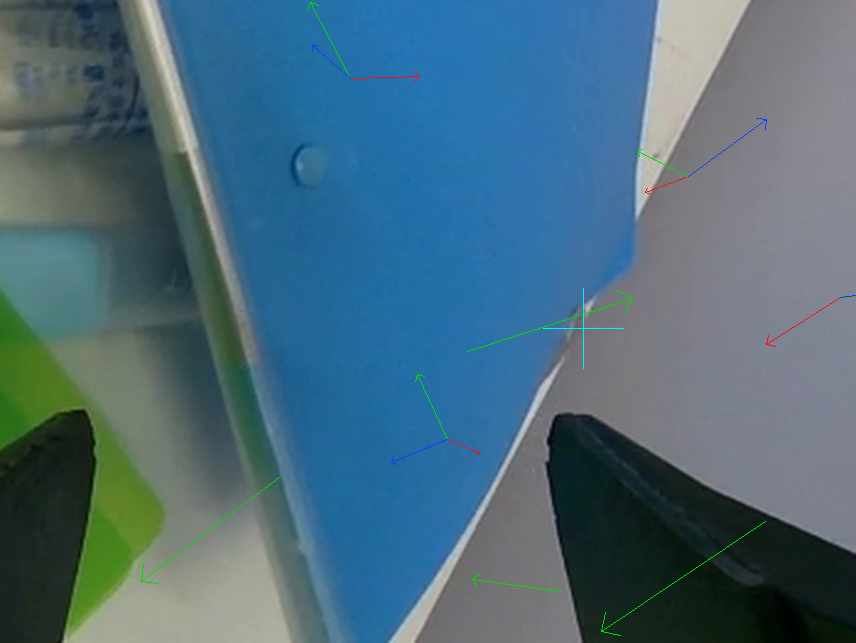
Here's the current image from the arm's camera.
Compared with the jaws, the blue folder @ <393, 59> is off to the right.
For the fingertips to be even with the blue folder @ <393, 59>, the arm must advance 0.086 m.
